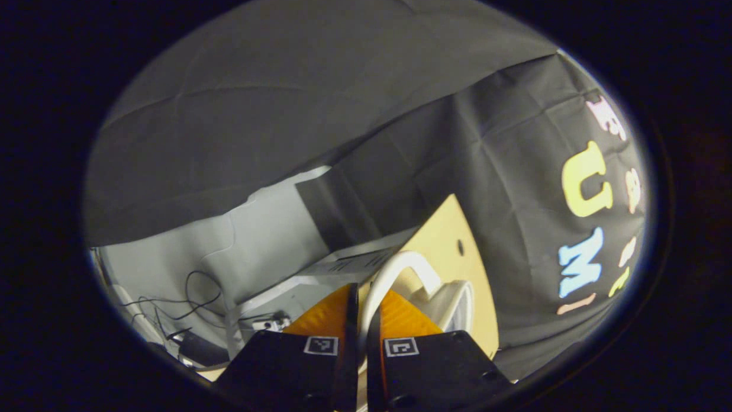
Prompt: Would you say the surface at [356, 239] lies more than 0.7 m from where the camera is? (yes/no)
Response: Yes

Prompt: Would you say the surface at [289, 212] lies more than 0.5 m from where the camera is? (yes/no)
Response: Yes

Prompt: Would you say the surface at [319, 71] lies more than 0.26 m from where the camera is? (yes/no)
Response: Yes

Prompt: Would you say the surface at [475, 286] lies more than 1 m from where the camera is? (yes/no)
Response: No

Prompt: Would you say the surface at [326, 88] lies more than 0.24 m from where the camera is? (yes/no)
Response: Yes

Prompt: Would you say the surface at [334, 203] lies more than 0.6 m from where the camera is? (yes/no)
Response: Yes

